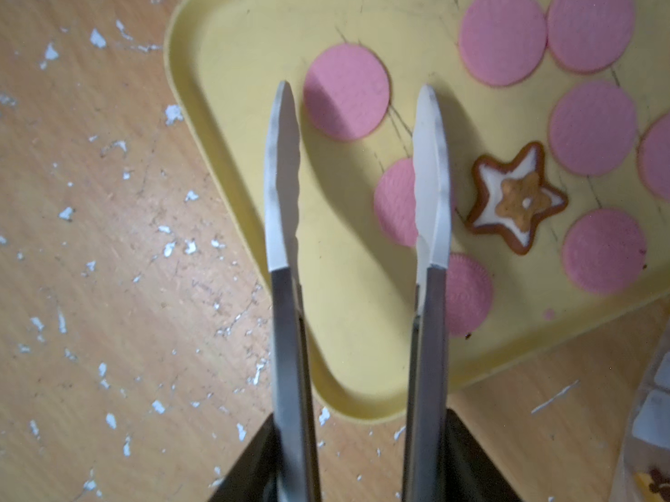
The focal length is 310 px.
> Estimate the width of the pink cookie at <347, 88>: is it above 1.2 inches?
yep
> Moving the star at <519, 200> toward the pink cookie: is that a move to the left or to the right in this view?
left
> On screen, must the star move down or up to reach the yellow tray at <247, 33>?
up
> If someone slid the pink cookie over to the star, would it travel up or down in the frame?
down
